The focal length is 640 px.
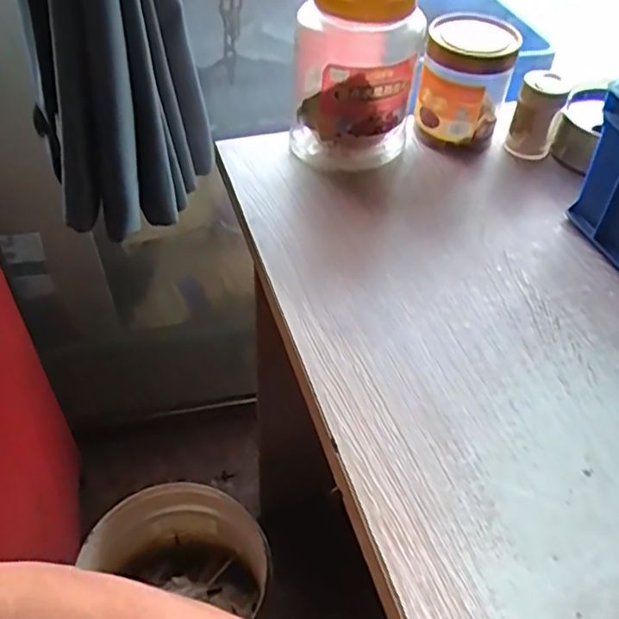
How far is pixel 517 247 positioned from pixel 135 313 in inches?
38.42

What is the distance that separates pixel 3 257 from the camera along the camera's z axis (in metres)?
1.069

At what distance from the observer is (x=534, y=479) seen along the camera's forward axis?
39.9 centimetres

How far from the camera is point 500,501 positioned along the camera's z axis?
38.8 centimetres

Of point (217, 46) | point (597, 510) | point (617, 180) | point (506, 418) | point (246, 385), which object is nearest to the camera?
point (597, 510)

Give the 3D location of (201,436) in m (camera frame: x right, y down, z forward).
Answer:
(-0.207, 0.243, 1.215)

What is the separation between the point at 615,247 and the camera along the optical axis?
52.9 centimetres

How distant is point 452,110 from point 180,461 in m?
0.850

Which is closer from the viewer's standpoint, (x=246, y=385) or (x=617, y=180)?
(x=617, y=180)

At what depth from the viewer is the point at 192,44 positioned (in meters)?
0.978

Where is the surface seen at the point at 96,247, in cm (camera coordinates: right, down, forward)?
(-37.2, -10.8, 111.2)

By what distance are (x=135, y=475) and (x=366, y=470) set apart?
0.893 m

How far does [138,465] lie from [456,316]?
2.824ft

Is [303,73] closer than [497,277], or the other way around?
[497,277]

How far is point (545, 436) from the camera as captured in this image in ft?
1.379

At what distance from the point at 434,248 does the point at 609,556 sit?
0.279 meters

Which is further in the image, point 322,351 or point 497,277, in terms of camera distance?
point 497,277

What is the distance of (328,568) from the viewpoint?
110.0 centimetres

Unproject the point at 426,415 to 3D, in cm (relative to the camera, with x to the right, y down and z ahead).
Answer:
(7.9, 7.1, 42.9)

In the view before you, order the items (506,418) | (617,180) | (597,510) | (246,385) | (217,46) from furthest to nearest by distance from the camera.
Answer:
1. (246,385)
2. (217,46)
3. (617,180)
4. (506,418)
5. (597,510)

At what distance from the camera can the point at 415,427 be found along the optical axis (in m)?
0.421

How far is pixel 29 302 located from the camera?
1.200m

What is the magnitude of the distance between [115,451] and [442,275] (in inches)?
33.32
